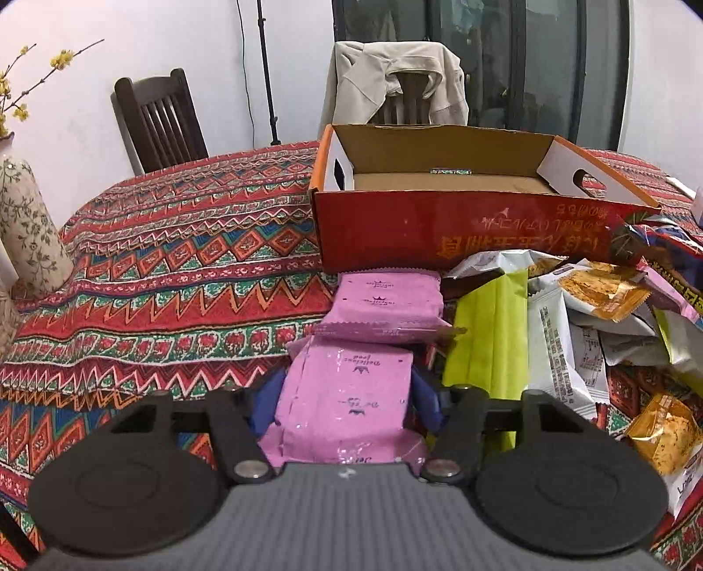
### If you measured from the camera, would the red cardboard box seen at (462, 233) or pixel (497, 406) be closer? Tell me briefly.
Going with pixel (497, 406).

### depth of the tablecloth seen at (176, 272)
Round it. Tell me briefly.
27 centimeters or so.

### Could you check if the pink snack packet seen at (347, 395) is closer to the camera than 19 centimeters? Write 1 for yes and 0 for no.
1

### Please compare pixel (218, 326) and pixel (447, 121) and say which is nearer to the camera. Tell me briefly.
Pixel (218, 326) is closest.

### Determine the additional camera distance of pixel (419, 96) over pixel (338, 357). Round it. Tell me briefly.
By about 92 centimeters.

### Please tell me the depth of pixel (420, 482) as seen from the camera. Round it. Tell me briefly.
Depth: 6 centimeters.

